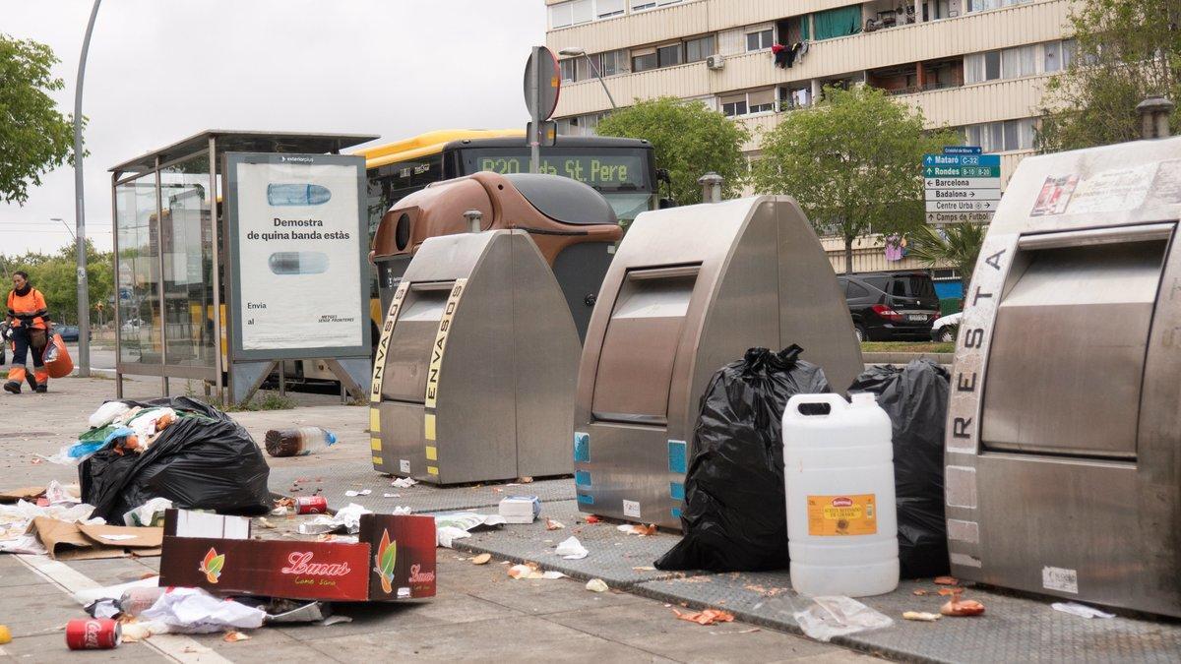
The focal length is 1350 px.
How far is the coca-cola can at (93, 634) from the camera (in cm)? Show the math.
Opposite edges: (65, 634), (121, 632)
Real size ≈ 18.4 cm
Size in pixels = √((121 - 65)² + (634 - 632)²) = 56 px
Distance = focal length × real size / size in pixels = 1350 × 18.4 / 56 = 443.6 cm
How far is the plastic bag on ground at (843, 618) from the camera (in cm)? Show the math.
Opposite edges: (803, 633), (886, 614)
Real size ≈ 27.8 cm
Size in pixels = √((886 - 803)² + (633 - 614)²) = 85 px
Distance = focal length × real size / size in pixels = 1350 × 27.8 / 85 = 441.5 cm
